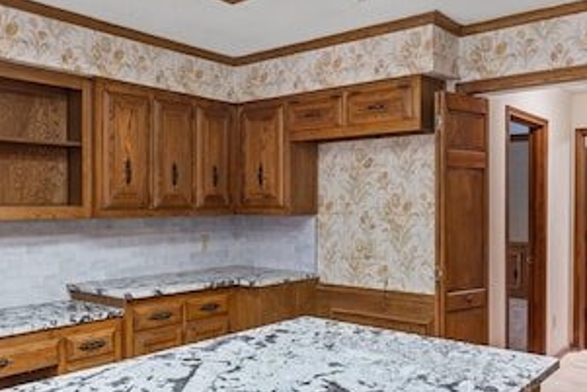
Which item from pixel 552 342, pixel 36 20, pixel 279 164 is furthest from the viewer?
pixel 552 342

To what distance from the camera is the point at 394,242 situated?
3702 millimetres

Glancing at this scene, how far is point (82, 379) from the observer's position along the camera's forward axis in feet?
5.26

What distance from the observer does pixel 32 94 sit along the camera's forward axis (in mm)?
3453

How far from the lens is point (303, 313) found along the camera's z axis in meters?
4.10

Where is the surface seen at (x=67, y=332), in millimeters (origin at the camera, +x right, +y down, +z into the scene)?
(-1178, 712, 2993)

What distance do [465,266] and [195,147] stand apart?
1.94 m

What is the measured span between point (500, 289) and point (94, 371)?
3.44m

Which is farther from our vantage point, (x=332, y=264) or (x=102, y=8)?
(x=332, y=264)

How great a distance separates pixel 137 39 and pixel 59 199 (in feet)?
3.62

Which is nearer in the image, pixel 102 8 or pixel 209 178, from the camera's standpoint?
pixel 102 8

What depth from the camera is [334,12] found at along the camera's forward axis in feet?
10.7

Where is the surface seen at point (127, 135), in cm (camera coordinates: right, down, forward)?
(-102, -37, 357)

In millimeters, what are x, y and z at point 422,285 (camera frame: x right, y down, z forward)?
(792, 556, 3553)

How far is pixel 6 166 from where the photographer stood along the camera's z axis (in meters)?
3.35

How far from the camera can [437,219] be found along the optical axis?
10.8 ft

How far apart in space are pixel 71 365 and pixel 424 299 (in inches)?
80.4

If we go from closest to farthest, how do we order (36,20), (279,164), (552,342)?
(36,20) < (279,164) < (552,342)

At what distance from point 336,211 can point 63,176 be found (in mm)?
1803

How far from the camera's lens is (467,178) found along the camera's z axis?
11.3ft

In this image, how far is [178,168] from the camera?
3.88 metres

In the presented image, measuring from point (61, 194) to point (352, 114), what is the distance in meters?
1.87

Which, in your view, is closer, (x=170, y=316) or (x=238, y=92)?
(x=170, y=316)
